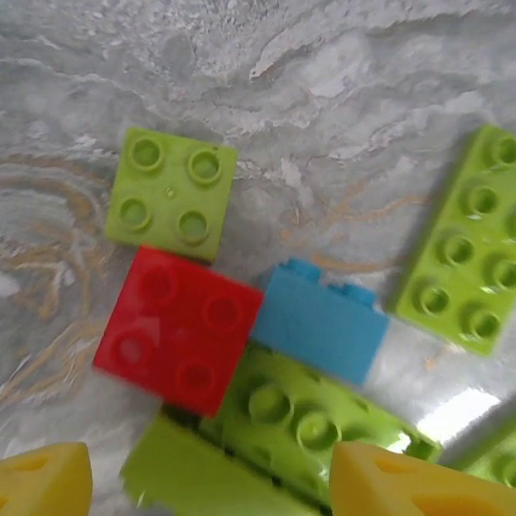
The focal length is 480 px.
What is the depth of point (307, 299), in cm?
11.7
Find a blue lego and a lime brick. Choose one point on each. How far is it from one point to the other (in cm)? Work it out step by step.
Blue lego: pixel (326, 326), depth ≈ 11.7 cm
Lime brick: pixel (174, 180), depth ≈ 12.9 cm
Difference in the image plane ≈ 5.5 cm
Depth difference = 12.9 - 11.7 = 1.2 cm
Straight-line distance = √(difference in the image plane² + depth difference²) = √(5.5² + 1.2²) = 5.6 cm
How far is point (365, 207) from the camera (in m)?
0.149
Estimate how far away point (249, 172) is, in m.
0.149
